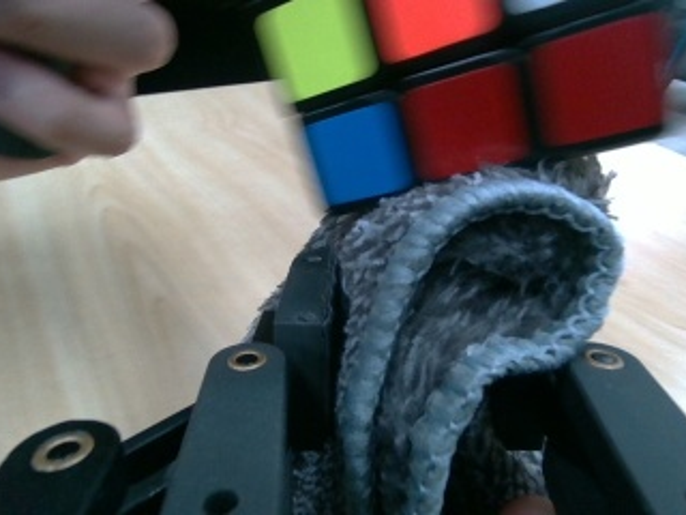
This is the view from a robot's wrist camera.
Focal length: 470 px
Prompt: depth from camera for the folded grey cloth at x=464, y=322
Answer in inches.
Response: 2.9 inches

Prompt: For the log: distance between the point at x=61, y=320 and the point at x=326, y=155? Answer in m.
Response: 0.181 metres

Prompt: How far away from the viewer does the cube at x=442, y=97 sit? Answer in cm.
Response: 7.1 centimetres

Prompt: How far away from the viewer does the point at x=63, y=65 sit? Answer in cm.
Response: 12.6 centimetres

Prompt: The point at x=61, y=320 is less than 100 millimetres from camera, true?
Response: No

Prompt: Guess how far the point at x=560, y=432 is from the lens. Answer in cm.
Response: 7.0 centimetres

